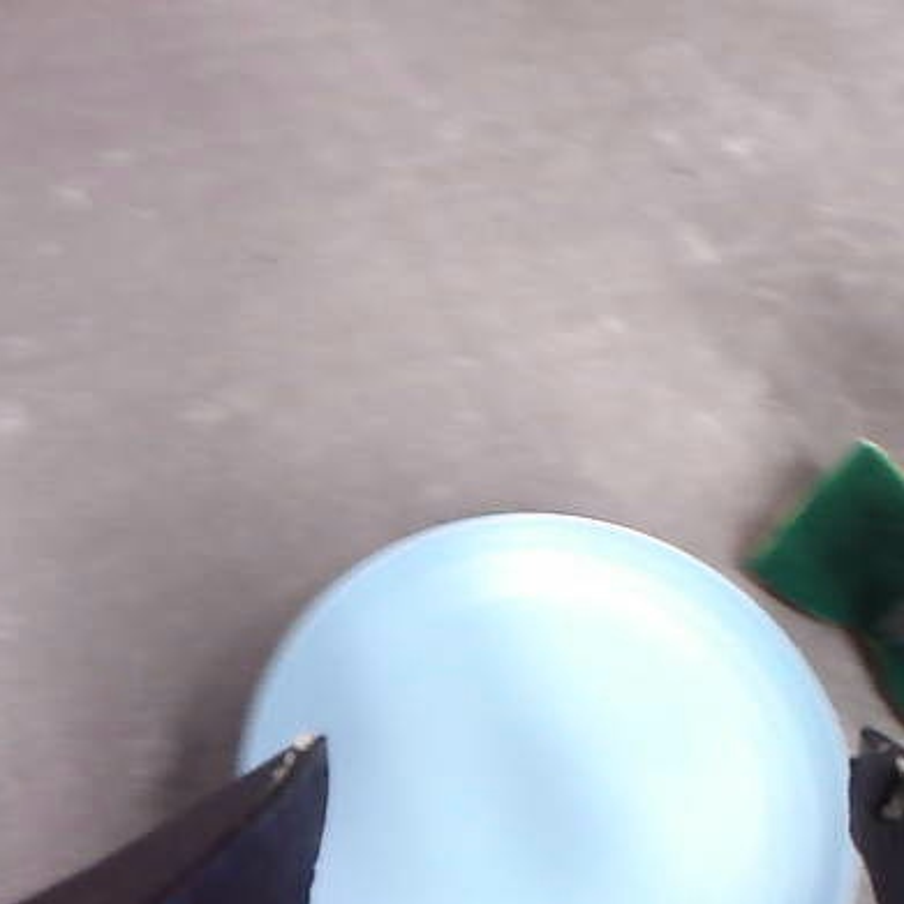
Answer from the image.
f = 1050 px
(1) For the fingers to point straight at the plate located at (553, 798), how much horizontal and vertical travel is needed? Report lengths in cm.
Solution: left 1.3 / down 13.6
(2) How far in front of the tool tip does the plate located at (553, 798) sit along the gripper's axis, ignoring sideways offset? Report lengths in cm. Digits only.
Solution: 19.9
